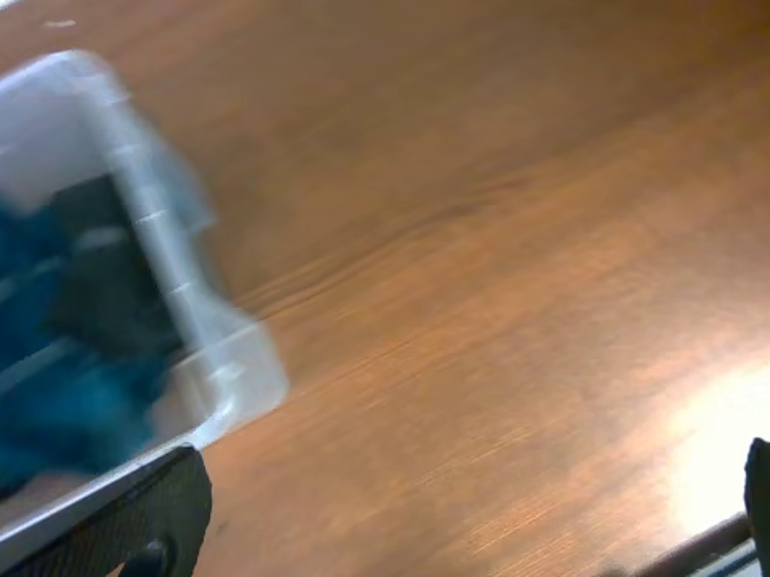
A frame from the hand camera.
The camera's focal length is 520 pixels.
Operator: How far does the container @ (48, 130) sit from the gripper fingertips in mm? Roughly is fine.
Robot: approximately 438 mm
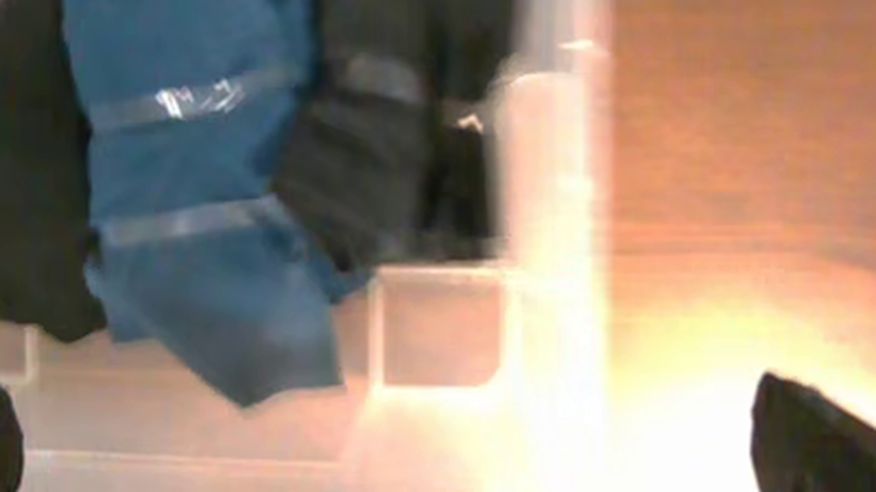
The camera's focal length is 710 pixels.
Operator: How far does the container @ (435, 458) sit from the gripper fingertips in mm? Roughly is fine.
Robot: approximately 276 mm
